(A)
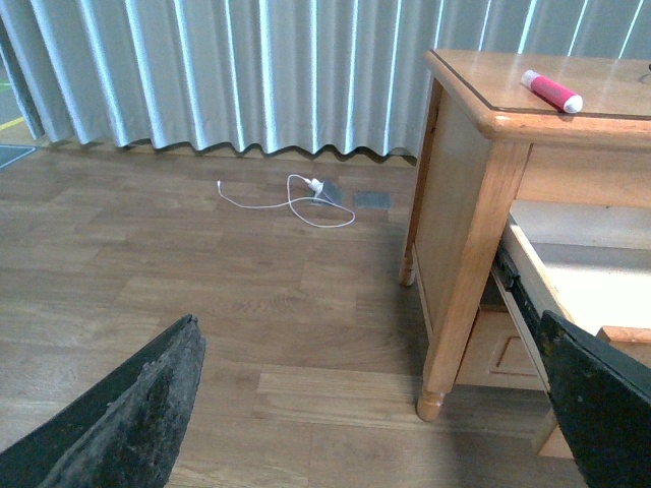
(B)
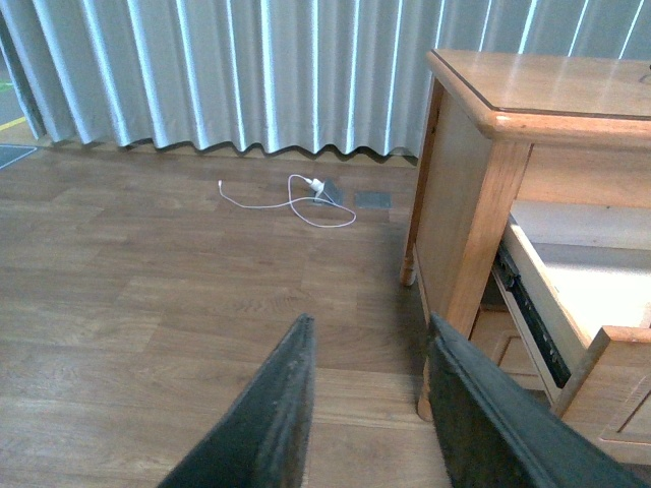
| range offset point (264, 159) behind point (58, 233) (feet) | 1.7 |
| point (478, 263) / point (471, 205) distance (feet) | 0.2 |
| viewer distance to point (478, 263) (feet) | 1.5 |
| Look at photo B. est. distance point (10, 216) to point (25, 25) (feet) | 2.4 |
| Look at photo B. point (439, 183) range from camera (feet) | 2.1 |
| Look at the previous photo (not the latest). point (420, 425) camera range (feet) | 2.2 |
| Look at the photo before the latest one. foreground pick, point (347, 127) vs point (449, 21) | point (449, 21) |
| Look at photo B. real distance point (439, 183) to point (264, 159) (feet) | 3.6 |
